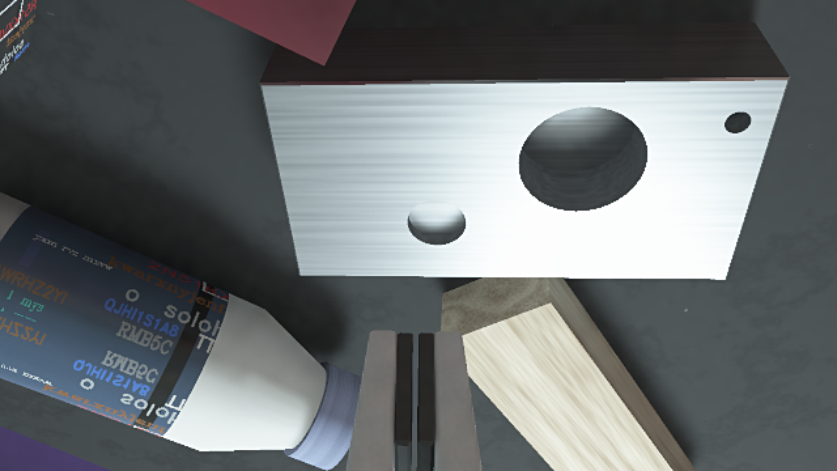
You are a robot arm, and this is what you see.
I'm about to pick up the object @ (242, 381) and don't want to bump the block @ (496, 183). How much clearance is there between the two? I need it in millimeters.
Around 30 mm.
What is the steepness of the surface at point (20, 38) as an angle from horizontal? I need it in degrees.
Around 90°.
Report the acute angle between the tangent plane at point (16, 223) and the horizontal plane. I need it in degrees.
Around 82°.
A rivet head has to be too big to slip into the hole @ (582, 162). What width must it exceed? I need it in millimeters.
Around 27 mm.
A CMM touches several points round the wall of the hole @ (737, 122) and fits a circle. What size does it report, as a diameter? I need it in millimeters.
Around 5 mm.
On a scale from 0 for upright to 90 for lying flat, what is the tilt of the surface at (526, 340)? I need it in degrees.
Around 90°.
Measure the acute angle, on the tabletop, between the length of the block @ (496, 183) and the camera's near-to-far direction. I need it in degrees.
Around 84°.
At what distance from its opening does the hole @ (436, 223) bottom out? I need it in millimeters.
Around 3 mm.
